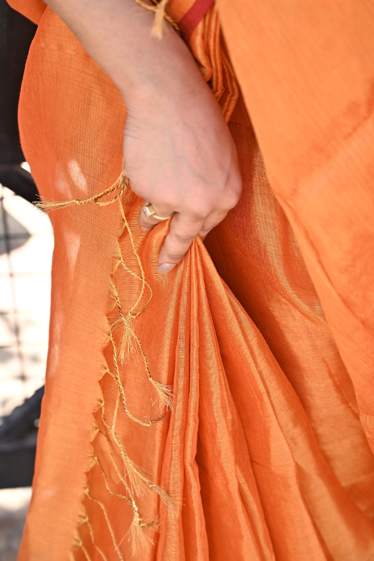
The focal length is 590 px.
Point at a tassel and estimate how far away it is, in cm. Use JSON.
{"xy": [128, 341], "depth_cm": 47.6}
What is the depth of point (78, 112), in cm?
44.5
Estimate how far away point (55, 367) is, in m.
0.497
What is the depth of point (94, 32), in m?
0.365
